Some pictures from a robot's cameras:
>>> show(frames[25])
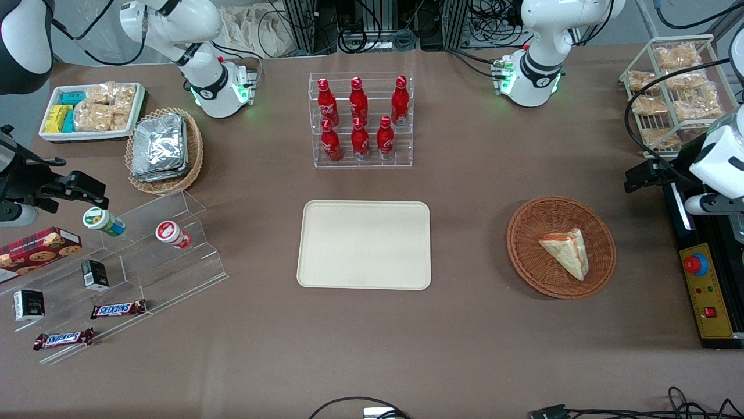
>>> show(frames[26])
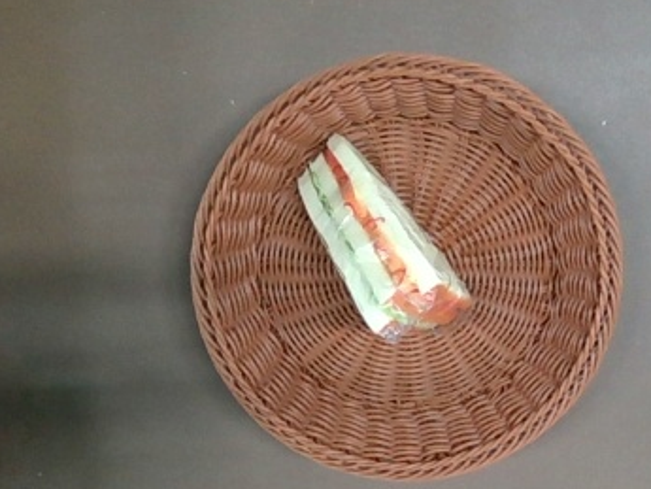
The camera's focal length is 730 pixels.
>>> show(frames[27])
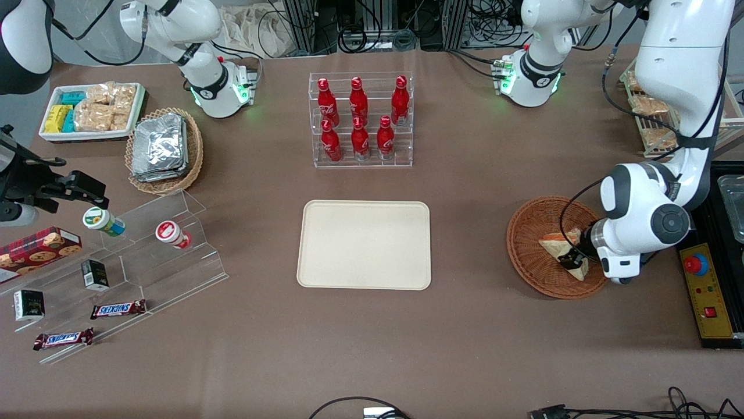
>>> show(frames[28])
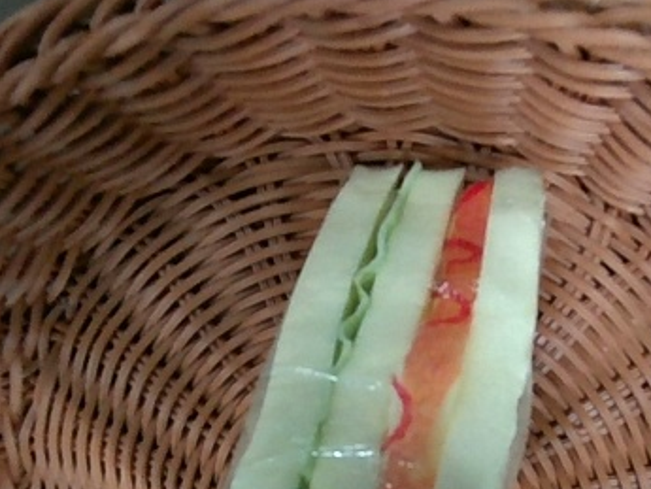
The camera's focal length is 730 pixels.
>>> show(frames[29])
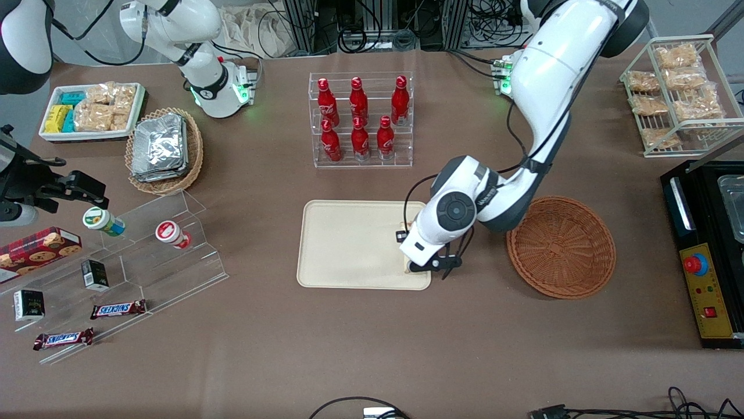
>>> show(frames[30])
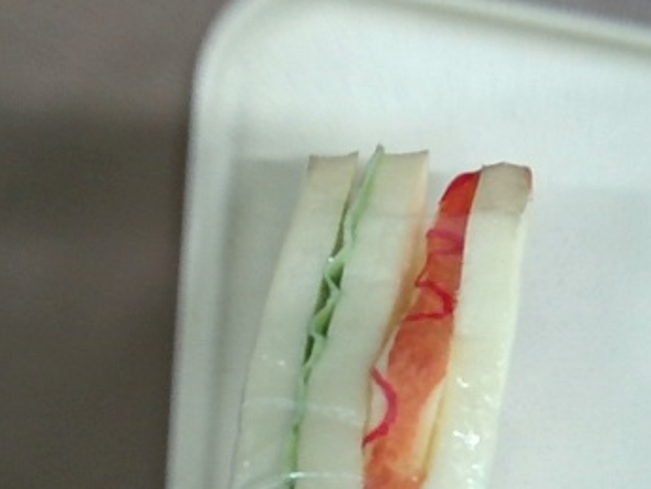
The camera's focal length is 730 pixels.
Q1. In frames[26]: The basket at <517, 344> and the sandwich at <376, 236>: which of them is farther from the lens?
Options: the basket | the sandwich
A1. the basket

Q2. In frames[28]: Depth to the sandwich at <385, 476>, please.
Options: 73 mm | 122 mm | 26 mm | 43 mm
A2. 122 mm

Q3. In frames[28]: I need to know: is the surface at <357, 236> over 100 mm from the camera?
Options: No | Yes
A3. Yes

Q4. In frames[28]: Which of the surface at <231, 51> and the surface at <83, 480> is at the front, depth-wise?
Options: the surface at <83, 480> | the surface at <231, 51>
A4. the surface at <231, 51>

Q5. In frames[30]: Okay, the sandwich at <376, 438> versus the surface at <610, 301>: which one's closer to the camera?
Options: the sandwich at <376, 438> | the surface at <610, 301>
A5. the sandwich at <376, 438>

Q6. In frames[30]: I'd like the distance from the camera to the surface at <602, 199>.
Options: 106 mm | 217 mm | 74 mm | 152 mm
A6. 217 mm

